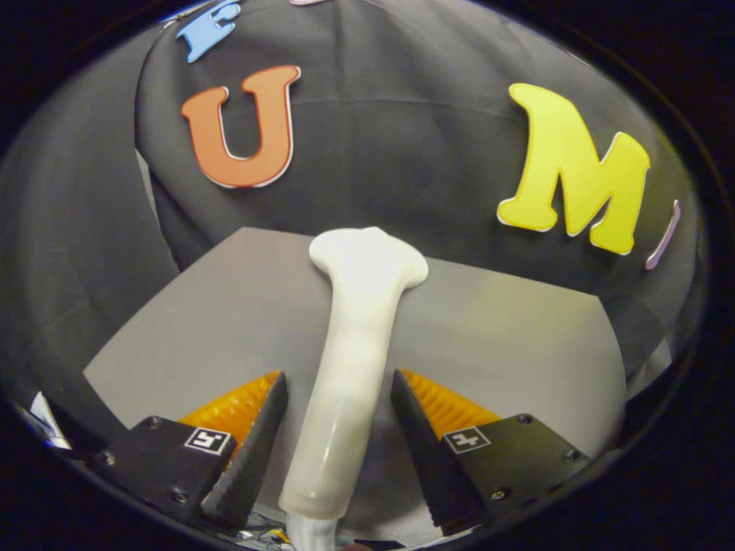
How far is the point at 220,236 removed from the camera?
0.504 metres

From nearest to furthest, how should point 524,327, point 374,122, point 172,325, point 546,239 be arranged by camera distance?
point 172,325 → point 524,327 → point 374,122 → point 546,239

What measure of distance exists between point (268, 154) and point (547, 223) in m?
0.512

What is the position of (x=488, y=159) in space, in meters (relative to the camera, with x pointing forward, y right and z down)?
(0.312, 0.197, -0.208)

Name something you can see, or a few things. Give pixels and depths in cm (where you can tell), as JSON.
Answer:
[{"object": "grey bench", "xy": [504, 343], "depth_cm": 15.5}, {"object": "white garment steamer", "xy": [351, 366]}]

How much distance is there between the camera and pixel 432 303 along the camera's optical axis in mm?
187

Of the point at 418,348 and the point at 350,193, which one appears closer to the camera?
the point at 418,348

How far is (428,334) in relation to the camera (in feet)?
0.535

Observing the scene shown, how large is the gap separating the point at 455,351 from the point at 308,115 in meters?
0.421

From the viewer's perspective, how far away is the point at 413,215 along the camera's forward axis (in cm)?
40.8

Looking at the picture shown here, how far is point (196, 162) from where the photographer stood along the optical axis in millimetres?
385

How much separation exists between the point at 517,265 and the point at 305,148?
18.02 inches

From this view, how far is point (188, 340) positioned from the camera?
13.6cm

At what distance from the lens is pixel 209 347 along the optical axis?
135mm

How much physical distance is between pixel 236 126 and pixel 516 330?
0.539 m

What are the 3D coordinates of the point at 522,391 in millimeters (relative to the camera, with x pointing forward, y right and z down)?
(122, 107, 87)

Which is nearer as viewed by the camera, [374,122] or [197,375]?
[197,375]

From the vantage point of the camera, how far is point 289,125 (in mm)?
326
